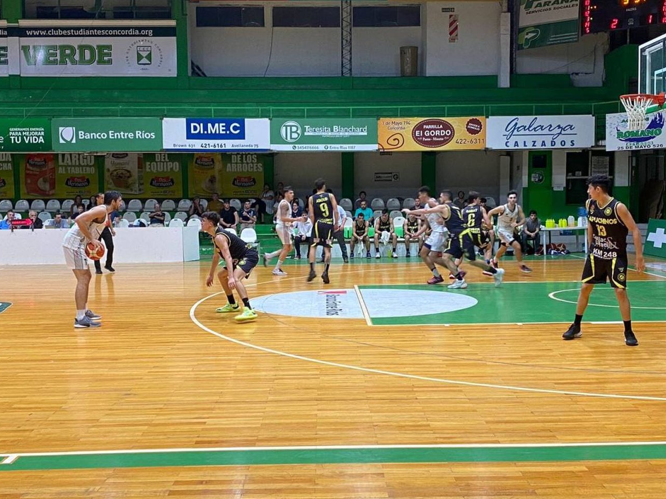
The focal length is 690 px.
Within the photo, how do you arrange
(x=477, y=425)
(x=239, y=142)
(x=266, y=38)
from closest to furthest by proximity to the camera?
(x=477, y=425) → (x=239, y=142) → (x=266, y=38)

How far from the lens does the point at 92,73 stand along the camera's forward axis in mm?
24775

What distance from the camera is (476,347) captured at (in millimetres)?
7530

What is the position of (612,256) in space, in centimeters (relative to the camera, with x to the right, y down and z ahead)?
(297, 8, 738)

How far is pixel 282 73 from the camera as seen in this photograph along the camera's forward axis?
85.3 ft

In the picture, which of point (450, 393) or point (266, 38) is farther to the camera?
point (266, 38)

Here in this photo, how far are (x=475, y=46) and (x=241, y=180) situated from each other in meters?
9.91

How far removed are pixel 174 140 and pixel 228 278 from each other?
13.1 meters

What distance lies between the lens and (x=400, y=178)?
84.9 ft

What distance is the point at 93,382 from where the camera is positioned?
6269 mm

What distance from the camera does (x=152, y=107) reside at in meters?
22.5

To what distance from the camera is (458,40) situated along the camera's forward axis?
25.4 meters

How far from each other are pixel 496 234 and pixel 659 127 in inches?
230

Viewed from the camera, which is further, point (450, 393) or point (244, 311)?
point (244, 311)

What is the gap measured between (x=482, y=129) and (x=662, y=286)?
31.8 ft

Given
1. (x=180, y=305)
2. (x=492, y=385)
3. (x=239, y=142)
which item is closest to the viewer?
(x=492, y=385)

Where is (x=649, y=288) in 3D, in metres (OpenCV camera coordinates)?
(5.52, 0.68, 12.11)

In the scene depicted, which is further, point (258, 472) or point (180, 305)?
point (180, 305)

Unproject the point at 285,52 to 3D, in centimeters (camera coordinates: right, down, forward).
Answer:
(-179, -739, 2590)

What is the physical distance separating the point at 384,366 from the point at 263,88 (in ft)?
64.3

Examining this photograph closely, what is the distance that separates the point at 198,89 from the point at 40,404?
20417 mm

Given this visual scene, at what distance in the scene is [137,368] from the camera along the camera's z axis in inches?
269

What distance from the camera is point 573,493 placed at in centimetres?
377
